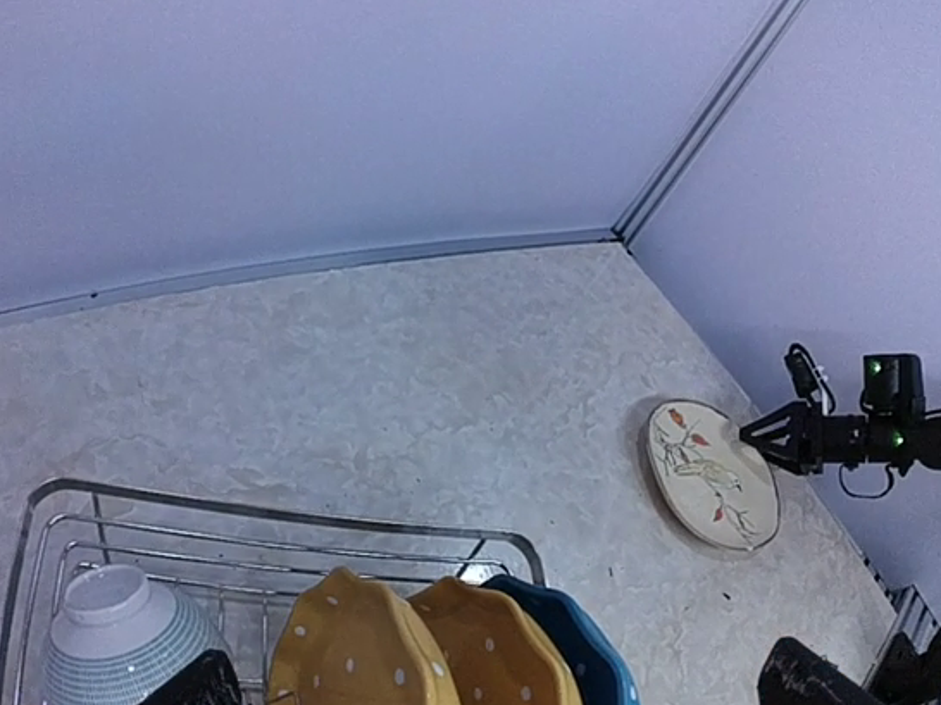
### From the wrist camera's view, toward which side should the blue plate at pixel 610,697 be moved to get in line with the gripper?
left

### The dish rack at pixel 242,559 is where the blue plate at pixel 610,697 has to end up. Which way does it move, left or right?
left

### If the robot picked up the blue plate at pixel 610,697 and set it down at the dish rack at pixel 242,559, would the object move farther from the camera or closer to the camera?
farther

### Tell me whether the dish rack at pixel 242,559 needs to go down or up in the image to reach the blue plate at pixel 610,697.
down

